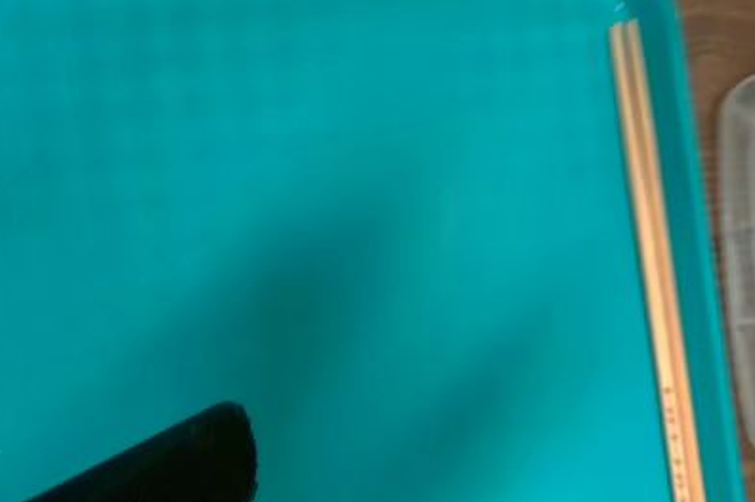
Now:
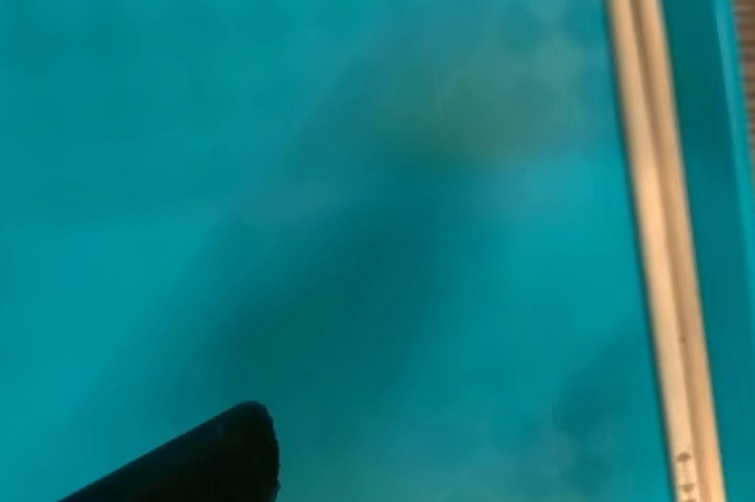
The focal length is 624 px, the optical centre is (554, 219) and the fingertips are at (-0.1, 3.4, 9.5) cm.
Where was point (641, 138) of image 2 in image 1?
[639, 193]
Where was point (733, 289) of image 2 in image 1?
[697, 286]
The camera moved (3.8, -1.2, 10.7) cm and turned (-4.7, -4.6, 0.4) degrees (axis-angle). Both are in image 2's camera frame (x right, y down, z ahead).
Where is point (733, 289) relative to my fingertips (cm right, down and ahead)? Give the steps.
Same point in image 1: (697, 286)
Lens distortion: small
Corrected for the turn = (697, 286) rotated by (4.7, 4.6, -0.4) degrees = (750, 234)
Shift in y = 234 - 289 = -55 px
Pixels from centre = 234 - 219 = 15 px
Depth = (focal length × move down - pixels from centre × move ahead) / shift = (624 × (-1.2) - 15 × 10.7) / (-55) = (-748.8 - 160.5) / (-55) = -909.3 / (-55) = 16.5 cm
Right of the camera = (x - centre x) × depth / focal length = (733 - 554) × 16.5 / 624 = 4.7 cm
Down from the camera = (y - centre y) × depth / focal length = (289 - 219) × 16.5 / 624 = 1.9 cm
Offset = (right, down, depth) - fingertips = (4.7, 1.9, 16.5) - (-0.1, 3.4, 9.5) = (4.8, -1.5, 7.0) cm
Between the fingers? no
